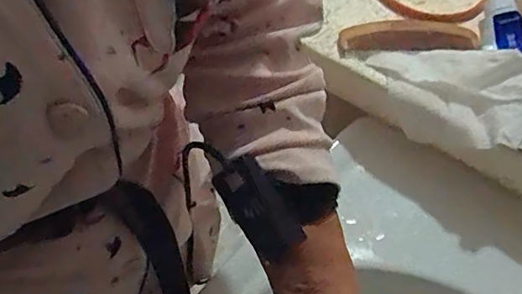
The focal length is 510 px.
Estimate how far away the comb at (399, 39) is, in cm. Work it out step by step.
Opposite edges: (338, 38), (476, 32)
Actual size ≈ 15.5 cm
Size in pixels = √((476 - 338)² + (38 - 32)²) = 138 px
Distance = focal length · actual size / size in pixels = 510 · 15.5 / 138 = 57.3 cm
